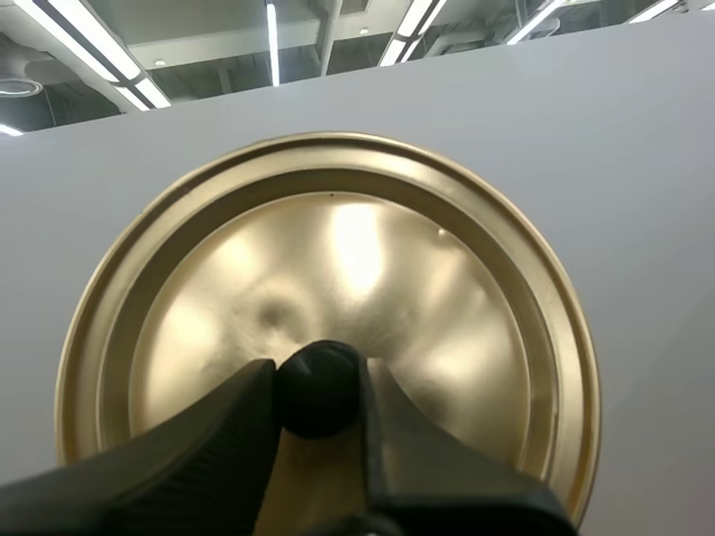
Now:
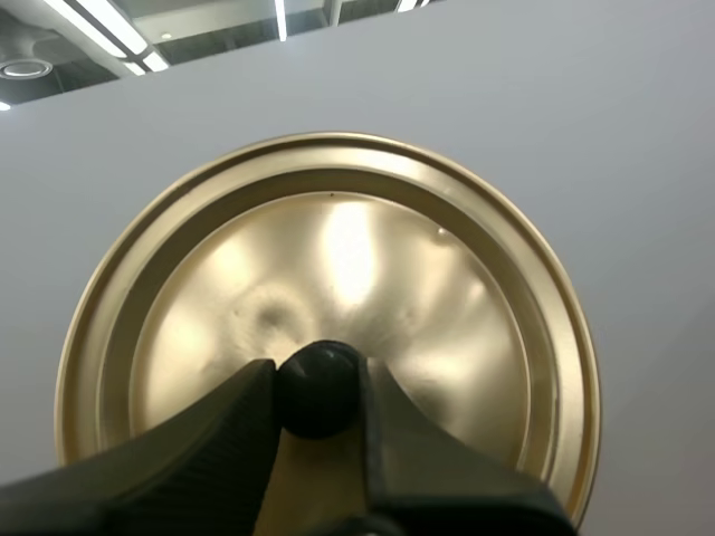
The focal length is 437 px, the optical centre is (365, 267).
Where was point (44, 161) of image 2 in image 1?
[36, 188]
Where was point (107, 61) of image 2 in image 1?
[99, 85]
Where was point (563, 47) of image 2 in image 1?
[537, 103]
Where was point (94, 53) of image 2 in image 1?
[86, 75]
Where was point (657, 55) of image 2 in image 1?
[621, 114]
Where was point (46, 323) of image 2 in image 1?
[24, 347]
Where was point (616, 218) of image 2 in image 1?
[585, 262]
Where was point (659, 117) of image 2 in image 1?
[625, 170]
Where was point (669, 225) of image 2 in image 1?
[635, 270]
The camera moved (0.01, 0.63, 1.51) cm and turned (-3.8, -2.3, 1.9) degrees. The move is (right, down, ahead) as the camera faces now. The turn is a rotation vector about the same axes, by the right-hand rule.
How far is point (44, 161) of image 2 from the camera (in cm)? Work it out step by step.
Same point in image 1: (36, 188)
Lens distortion: small
Corrected for the turn = (36, 188) rotated by (3.8, 2.3, -1.9) degrees = (56, 171)
Disparity in x = 56 − 44 = 12 px
Pixels from centre = 56 − 365 = -309 px
Depth = (focal length × move right − pixels from centre × move ahead) / disparity = (437 × 0.01 − (-309) × 1.51) / 12 = (4.37 − (-466.59)) / 12 = 470.96 / 12 = 39.2 cm
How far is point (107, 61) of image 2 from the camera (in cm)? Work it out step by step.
Same point in image 1: (99, 85)
Lens distortion: small
Corrected for the turn = (99, 85) rotated by (3.8, 2.3, -1.9) degrees = (109, 64)
Disparity in y = 64 − 61 = 3 px, too small to triangulate
Depth by eye ≈ 208.5 cm
